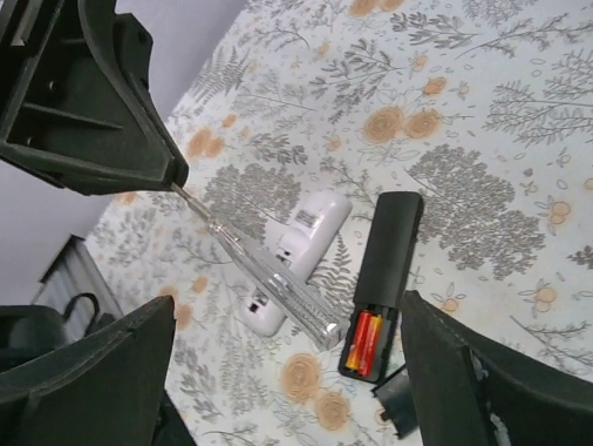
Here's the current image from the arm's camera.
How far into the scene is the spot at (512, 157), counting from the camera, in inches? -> 13.4 inches
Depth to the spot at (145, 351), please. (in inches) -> 4.6 inches
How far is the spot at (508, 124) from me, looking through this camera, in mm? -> 354 millimetres
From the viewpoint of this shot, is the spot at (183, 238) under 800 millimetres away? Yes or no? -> yes
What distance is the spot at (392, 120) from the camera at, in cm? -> 42.8 centimetres
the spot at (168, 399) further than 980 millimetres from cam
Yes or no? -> no
